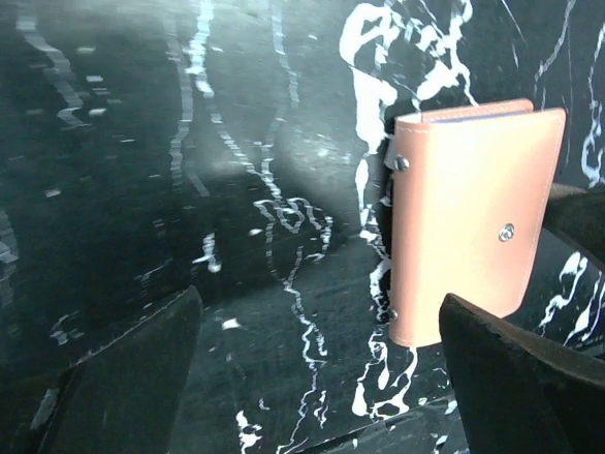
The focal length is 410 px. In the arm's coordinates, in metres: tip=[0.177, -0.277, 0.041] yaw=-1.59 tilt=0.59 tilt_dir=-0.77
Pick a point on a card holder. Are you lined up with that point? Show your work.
Card holder: pixel (476, 165)
Where the gripper would land: (291, 269)
Offset right in the picture ≈ 0.070 m
Offset up in the picture ≈ 0.042 m
Picture right, in the arm's axes = (cos(yaw), sin(yaw)) = (cos(-1.59), sin(-1.59)) = (-0.019, -1.000)
Picture up, in the arm's axes = (-sin(yaw), cos(yaw)) = (1.000, -0.019)
Move = offset right · picture right + offset up · picture up = 0.070 · (-0.019, -1.000) + 0.042 · (1.000, -0.019) = (0.041, -0.071) m
Goal = tip + move = (0.177, -0.277) + (0.041, -0.071) = (0.218, -0.348) m
Distance to move = √(0.041² + (-0.071)²) = 0.082 m
Lined up (within 0.02 m)? 0.082 ≥ 0.02, so no
